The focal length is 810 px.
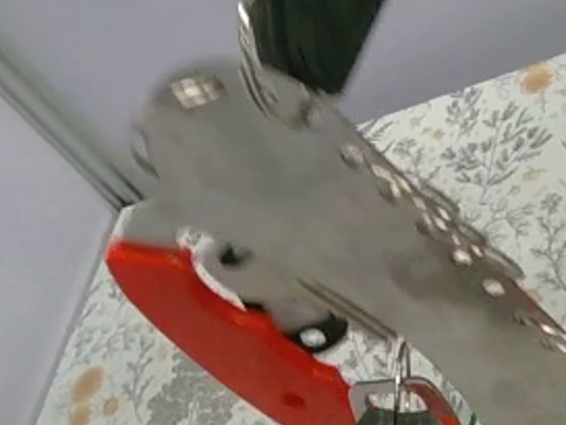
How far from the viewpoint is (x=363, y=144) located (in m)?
0.145

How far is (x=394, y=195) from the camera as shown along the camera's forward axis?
5.79 inches

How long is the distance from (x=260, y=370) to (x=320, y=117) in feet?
0.247

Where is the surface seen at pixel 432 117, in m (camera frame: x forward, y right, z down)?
(0.786, 0.145, -0.092)

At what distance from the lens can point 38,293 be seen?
3.001ft

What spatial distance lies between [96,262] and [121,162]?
5.10 inches

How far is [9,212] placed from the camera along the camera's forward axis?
0.919 metres

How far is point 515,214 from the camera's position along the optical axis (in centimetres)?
63.4

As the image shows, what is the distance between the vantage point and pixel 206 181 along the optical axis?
0.159 metres

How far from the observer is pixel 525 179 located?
0.656 meters

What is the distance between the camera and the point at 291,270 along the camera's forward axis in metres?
0.169

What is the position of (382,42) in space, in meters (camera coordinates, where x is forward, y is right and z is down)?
(0.839, 0.103, -0.170)

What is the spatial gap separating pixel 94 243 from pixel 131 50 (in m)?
0.235

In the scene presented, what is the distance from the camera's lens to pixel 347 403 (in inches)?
7.42

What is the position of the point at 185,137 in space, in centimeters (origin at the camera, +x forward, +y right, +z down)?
(15.4, -1.7, -1.3)

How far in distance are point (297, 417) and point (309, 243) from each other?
5.9 centimetres

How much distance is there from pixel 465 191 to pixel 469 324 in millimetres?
538

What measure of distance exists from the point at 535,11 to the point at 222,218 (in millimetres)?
693
